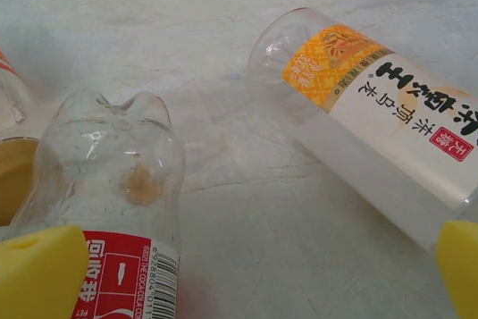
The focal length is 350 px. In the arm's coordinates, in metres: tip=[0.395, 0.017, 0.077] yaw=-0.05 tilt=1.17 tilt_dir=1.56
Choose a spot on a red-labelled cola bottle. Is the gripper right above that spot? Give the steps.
Red-labelled cola bottle: at (107, 171)
Spot straight below the gripper: (278, 300)
Gap right in the image ≈ -0.057 m
Gap up in the image ≈ 0.032 m
Image right, in the arm's axes = (cos(yaw), sin(yaw)) = (cos(-0.05), sin(-0.05)) = (0.999, -0.050)
Image up, in the arm's axes = (-sin(yaw), cos(yaw)) = (0.050, 0.999)
Move = gap right · image right + gap up · image up = -0.057 · (0.999, -0.050) + 0.032 · (0.050, 0.999) = (-0.055, 0.035) m
Goal = tip + move = (0.395, 0.017) + (-0.055, 0.035) = (0.340, 0.052) m
Length of the move = √((-0.055)² + 0.035²) = 0.065 m
Lined up (within 0.02 m)? 0.065 ≥ 0.02, so no
